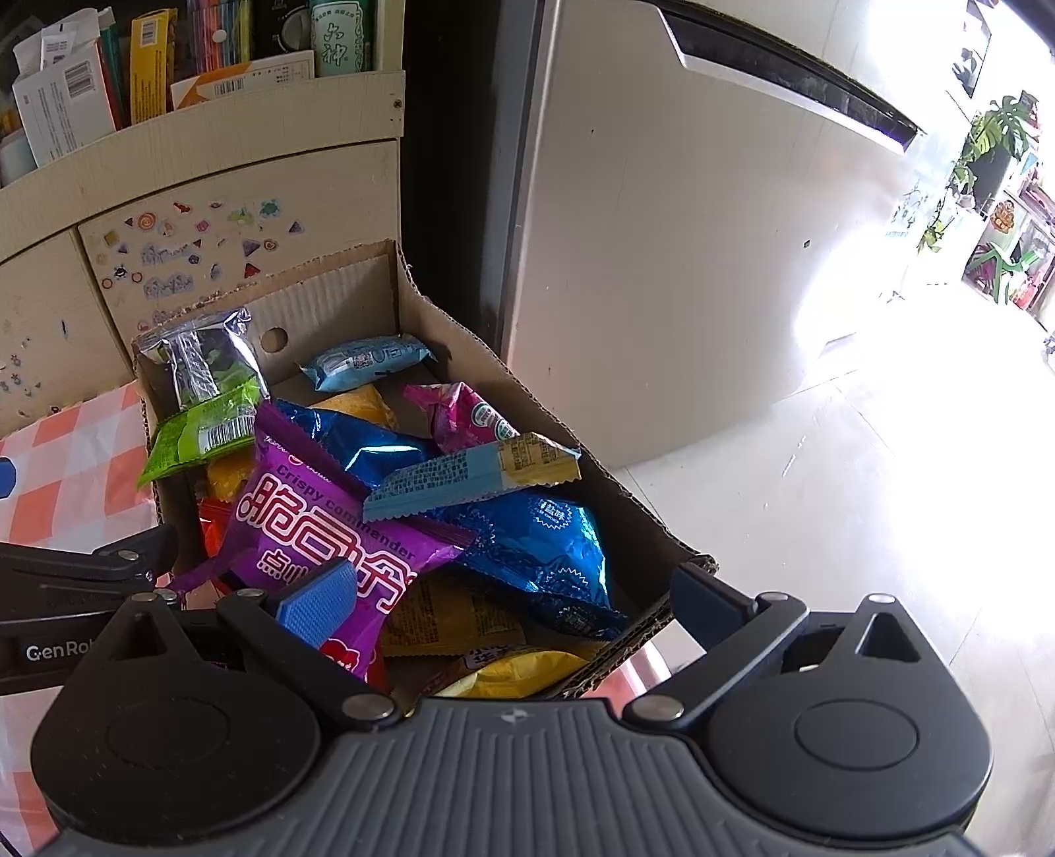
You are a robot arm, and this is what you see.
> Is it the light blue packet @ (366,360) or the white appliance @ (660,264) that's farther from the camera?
the white appliance
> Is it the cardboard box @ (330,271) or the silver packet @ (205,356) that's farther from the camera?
the cardboard box
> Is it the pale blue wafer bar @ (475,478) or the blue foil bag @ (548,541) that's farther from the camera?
the blue foil bag
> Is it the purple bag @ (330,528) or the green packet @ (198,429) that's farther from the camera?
the green packet
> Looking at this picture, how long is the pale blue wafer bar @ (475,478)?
2.8 in
